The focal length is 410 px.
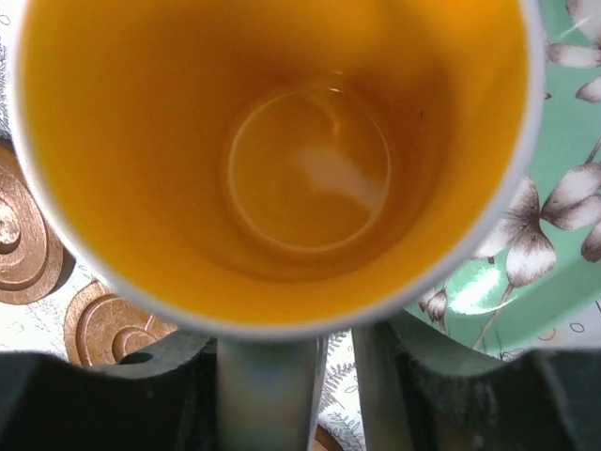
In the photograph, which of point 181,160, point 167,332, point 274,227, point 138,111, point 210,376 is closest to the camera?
point 210,376

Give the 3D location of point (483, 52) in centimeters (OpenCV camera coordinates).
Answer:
(3.4, -3.2, 7.4)

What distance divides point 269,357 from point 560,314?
15.0 centimetres

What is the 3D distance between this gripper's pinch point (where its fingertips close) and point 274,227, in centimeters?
2.4

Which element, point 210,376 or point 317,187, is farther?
point 317,187

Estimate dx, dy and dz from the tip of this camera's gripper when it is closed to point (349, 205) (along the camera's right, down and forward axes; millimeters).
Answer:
(17, -28, 6)

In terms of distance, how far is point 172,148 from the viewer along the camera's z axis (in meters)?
0.113

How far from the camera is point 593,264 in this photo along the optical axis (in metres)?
0.169

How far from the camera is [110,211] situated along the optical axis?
0.081 meters

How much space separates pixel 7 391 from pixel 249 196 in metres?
0.126

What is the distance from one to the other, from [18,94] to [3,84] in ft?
0.721

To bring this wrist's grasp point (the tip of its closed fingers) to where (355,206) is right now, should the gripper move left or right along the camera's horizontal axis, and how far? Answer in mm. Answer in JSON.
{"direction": "right", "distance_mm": 19}

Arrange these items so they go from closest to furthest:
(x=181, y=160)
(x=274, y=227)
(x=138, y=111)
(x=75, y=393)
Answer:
(x=75, y=393) < (x=138, y=111) < (x=181, y=160) < (x=274, y=227)

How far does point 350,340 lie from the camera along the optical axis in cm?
22.2

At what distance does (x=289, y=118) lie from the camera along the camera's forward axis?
0.156m

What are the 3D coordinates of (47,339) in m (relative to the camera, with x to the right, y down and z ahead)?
(-0.179, 0.081, 0.288)

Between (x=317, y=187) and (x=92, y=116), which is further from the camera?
(x=317, y=187)

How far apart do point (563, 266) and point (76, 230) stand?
0.189 metres

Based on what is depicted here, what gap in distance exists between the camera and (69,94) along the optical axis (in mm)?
77

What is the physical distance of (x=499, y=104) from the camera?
0.228 feet

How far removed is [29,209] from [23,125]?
0.708ft

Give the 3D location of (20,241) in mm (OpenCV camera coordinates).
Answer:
(-178, 10, 259)

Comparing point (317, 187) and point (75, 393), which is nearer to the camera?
point (75, 393)

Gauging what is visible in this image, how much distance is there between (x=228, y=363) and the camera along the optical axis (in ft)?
0.253

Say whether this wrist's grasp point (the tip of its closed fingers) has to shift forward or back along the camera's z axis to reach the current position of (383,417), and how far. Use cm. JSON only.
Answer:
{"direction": "back", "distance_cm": 6.9}

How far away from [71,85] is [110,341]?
0.224 m

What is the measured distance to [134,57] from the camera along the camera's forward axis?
3.64 inches
